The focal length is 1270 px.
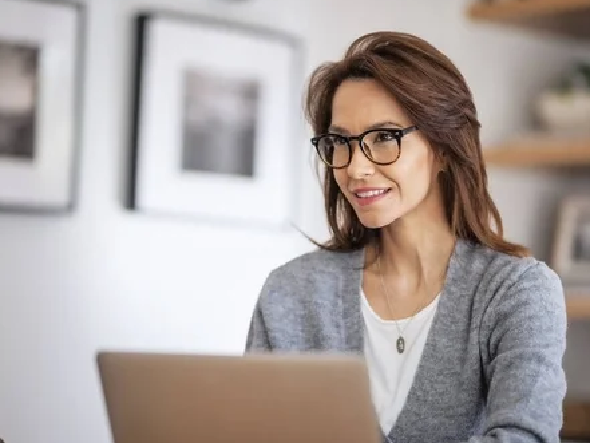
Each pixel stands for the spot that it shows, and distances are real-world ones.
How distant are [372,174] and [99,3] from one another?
5.07 feet

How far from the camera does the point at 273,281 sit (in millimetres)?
2156

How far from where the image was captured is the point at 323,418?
48.1 inches

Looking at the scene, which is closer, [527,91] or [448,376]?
[448,376]

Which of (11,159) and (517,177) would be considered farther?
(517,177)

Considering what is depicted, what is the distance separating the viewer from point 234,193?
139 inches

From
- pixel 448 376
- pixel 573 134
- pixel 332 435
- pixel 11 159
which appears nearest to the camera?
pixel 332 435

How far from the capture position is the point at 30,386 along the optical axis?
320 cm

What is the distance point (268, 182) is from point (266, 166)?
5cm

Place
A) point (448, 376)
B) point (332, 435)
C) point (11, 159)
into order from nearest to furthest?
point (332, 435)
point (448, 376)
point (11, 159)

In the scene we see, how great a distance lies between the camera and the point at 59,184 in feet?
10.6

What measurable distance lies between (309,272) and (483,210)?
31cm

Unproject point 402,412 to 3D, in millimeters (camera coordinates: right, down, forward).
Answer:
(164, 294, 1951)

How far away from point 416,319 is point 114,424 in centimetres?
78

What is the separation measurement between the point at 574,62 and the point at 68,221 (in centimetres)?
179

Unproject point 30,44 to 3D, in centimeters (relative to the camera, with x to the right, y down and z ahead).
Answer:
(-66, -44, 318)

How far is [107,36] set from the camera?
333 cm

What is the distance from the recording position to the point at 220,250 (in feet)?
11.6

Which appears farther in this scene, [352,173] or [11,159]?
[11,159]

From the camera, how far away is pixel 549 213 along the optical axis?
4086mm

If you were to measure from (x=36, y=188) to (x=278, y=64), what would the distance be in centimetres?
83

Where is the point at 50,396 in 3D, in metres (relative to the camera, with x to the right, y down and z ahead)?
(-0.62, 0.45, 3.23)

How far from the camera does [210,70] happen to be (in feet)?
11.5
